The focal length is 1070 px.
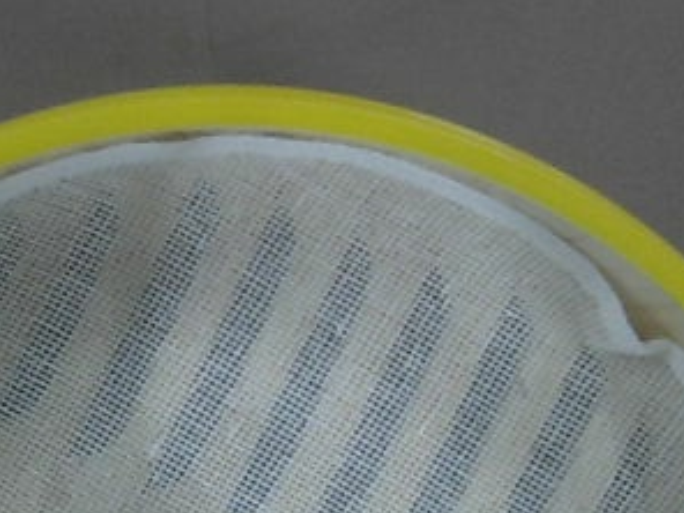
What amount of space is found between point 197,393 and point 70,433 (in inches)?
0.96

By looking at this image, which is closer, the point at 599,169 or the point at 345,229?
the point at 345,229

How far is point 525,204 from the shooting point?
0.172 meters

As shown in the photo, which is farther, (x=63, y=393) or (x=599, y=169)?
(x=599, y=169)

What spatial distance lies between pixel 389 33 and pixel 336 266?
0.187 feet

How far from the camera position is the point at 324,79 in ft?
0.733

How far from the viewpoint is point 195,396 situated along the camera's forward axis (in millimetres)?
194

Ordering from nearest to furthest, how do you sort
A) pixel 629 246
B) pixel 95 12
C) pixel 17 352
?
pixel 629 246
pixel 17 352
pixel 95 12

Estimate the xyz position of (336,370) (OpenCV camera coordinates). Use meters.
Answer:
(-0.001, 0.021, 0.196)

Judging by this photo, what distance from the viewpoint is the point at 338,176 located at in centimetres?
18.3

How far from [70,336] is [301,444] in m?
0.047

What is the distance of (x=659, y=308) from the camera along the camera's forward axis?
174mm

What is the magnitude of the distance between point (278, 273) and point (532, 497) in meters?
0.062

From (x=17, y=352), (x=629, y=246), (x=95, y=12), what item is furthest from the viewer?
(x=95, y=12)

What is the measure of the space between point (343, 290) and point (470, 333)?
24mm

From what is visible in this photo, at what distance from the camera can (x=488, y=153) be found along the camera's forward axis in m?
0.165

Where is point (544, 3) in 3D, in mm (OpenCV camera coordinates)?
(41, -51, 228)

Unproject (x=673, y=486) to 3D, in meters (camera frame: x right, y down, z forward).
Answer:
(0.060, 0.042, 0.197)

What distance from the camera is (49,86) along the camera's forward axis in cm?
21.8

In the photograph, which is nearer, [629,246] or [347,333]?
[629,246]

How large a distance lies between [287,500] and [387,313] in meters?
0.039

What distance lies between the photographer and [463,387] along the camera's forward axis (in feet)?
0.646

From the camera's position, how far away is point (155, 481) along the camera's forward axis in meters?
0.192
